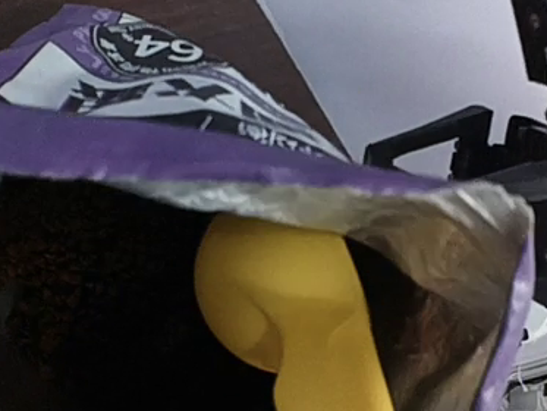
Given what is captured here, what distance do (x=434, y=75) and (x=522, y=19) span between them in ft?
1.485

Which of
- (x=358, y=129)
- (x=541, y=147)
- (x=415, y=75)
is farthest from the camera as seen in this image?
(x=358, y=129)

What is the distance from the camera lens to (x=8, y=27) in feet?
1.091

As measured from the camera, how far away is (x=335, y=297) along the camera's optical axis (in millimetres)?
111

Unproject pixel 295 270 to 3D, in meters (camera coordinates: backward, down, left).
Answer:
(-0.117, 0.016, -0.005)

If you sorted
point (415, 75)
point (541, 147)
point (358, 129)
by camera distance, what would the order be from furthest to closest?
point (358, 129), point (415, 75), point (541, 147)

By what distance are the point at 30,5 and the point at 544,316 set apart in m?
0.565

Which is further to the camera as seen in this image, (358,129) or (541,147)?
(358,129)

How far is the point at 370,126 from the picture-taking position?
2.308 feet

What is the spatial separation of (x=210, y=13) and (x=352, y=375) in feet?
1.730

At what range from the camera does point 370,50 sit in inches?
26.01

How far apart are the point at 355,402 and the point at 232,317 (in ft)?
0.161

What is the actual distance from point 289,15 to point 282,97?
0.179m

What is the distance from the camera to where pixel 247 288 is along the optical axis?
12.2cm

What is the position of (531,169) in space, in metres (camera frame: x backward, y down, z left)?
(-0.181, -0.015, -0.104)

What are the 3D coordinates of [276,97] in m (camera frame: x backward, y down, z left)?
(-0.583, -0.129, -0.002)

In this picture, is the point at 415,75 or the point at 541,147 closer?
the point at 541,147

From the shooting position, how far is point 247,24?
0.598 meters

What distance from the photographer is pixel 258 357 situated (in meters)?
0.123

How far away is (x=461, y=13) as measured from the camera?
58.2cm

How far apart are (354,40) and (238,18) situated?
0.580 feet

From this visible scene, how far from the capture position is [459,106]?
63.2cm
